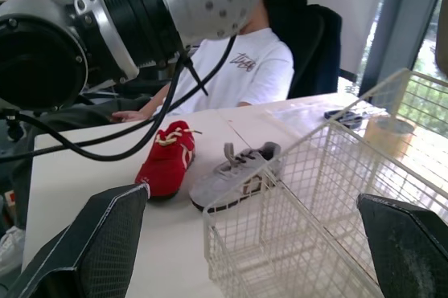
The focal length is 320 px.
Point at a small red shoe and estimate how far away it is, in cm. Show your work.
Position in the image: (168, 159)
Edge pixels: (150, 151), (187, 169)
Size in the image = √((187 − 150)² + (169 − 151)²) = 41 px
Actual size ≈ 6.5 cm
Distance from the camera = focal length × actual size / size in the image = 320 × 6.5 / 41 = 50.7 cm
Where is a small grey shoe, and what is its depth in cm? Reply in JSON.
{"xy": [233, 174], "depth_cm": 44.4}
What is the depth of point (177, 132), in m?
0.510
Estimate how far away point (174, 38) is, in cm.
24.2
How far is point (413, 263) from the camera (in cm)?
7.2
